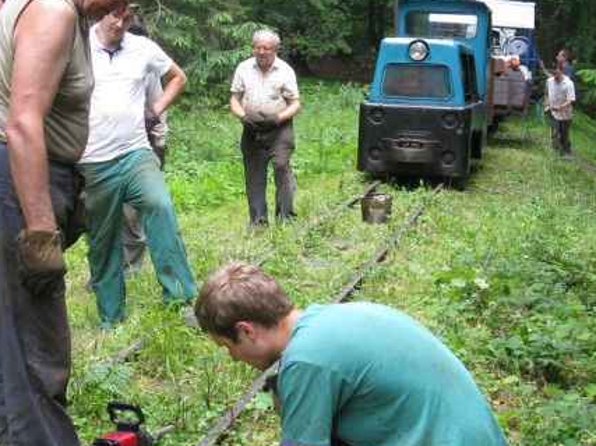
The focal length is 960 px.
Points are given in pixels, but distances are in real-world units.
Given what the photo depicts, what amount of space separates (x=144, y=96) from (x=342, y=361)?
145 inches

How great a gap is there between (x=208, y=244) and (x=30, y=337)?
4964 mm

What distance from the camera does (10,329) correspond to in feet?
11.3

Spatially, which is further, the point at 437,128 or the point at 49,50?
the point at 437,128

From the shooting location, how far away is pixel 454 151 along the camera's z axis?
41.8ft

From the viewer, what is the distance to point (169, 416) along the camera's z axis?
4626 millimetres

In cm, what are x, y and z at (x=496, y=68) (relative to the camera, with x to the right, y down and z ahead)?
(439, -342, 2124)

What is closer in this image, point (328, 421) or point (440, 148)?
point (328, 421)

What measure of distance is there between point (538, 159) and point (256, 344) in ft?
49.3

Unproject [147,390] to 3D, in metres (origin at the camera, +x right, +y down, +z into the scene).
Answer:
(-0.78, 0.87, 5.01)

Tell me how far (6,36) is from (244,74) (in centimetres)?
568

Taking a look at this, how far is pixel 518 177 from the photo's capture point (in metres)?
14.9

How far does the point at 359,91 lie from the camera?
88.5 feet

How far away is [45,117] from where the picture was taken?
337 centimetres

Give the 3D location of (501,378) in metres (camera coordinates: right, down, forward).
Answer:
(1.12, 0.85, 5.33)

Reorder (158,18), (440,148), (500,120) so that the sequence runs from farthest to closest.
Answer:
(500,120) → (158,18) → (440,148)

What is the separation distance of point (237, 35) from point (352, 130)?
300 cm

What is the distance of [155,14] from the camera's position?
17.7 m

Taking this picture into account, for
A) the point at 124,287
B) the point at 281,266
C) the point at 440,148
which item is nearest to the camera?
the point at 124,287

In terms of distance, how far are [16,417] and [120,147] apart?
268 centimetres

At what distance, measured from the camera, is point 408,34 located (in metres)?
18.2

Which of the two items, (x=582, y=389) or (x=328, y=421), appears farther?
(x=582, y=389)

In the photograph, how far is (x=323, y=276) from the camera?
749 centimetres
